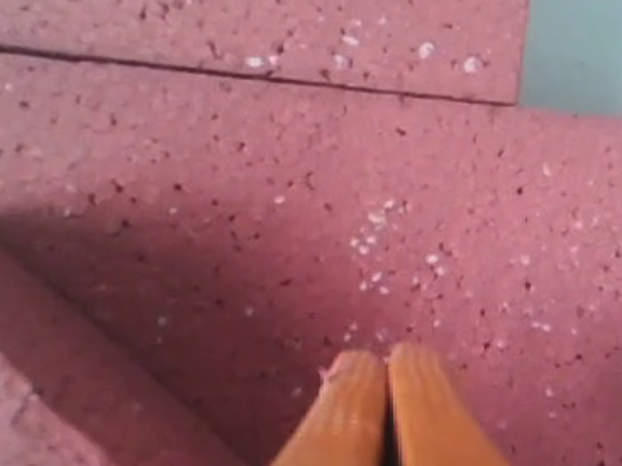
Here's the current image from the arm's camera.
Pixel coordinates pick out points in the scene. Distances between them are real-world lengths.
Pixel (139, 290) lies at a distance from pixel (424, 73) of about 3 inches.
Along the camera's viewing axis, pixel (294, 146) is 7 inches out.
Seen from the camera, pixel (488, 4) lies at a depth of 7 inches.
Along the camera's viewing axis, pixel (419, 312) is 7 inches out.
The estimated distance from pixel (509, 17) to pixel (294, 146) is 2 inches.
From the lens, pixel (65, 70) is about 7 inches away.
